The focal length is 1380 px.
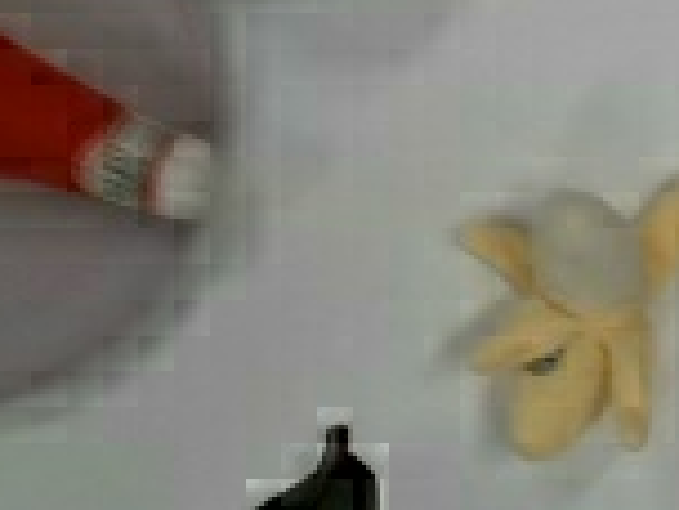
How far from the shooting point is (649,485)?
0.57m

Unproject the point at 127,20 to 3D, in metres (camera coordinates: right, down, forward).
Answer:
(-0.084, -0.093, 0.551)

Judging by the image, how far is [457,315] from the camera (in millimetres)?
572

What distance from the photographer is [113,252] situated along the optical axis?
55.3cm

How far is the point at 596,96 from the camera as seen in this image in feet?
1.88

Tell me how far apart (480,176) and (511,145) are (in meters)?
0.02

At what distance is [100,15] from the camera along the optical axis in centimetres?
55.2

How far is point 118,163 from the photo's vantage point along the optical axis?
1.708ft

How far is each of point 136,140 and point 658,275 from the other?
22.0cm

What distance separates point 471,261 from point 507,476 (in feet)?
0.30

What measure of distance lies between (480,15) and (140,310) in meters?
0.19

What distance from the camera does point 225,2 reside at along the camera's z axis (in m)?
0.57

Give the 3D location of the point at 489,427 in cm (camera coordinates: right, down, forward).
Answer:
(6.2, 7.2, 56.9)

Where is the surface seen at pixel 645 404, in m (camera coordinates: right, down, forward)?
(0.127, 0.062, 0.564)

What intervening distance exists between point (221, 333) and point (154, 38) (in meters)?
0.12

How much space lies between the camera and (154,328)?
566mm

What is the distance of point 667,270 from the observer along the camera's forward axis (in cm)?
56.8

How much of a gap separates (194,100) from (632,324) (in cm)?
20.0
